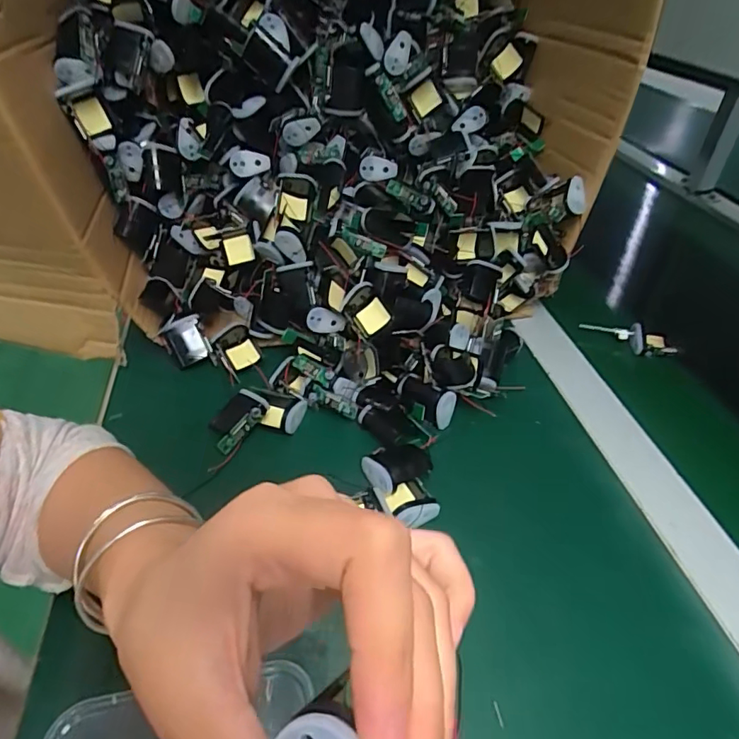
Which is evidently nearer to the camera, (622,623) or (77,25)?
(622,623)

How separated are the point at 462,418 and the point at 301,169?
0.267 metres

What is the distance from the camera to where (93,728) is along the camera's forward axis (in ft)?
0.777

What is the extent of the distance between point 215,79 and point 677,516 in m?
0.524

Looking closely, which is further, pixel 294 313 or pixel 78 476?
pixel 294 313

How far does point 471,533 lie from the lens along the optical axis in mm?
387

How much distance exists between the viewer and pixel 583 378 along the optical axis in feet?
1.629

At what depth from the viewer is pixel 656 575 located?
0.349m

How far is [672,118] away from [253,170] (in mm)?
1916

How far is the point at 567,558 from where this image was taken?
0.362 metres

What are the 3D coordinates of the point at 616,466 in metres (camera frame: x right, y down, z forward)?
(0.195, 0.077, 0.414)

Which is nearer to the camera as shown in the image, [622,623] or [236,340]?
[622,623]

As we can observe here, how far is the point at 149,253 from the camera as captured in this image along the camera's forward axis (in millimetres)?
501

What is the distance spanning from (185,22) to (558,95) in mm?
357

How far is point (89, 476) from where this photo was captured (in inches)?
10.77

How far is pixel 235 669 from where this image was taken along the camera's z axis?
12.3 centimetres

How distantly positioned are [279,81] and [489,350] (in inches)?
11.64

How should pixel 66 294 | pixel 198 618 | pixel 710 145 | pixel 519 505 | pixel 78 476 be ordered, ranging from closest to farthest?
pixel 198 618 → pixel 78 476 → pixel 519 505 → pixel 66 294 → pixel 710 145

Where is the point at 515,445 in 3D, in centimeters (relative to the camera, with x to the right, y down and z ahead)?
(11.4, 6.0, 41.1)

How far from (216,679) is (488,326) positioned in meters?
0.386

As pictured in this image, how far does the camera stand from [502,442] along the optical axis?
415mm

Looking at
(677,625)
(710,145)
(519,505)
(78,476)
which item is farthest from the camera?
(710,145)

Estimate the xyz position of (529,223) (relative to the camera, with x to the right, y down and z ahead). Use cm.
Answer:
(15.6, -14.3, 51.3)
